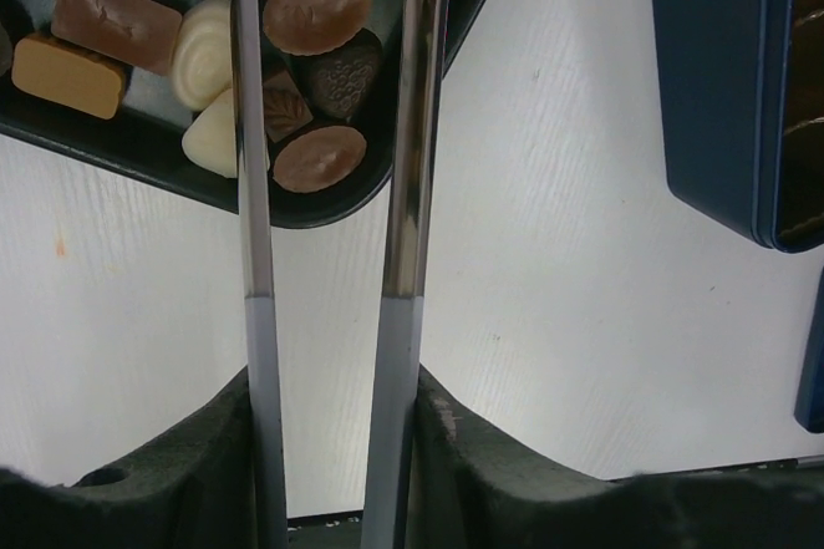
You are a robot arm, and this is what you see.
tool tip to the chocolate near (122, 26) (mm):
125
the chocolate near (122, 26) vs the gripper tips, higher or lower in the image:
higher
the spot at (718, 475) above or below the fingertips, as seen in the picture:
below
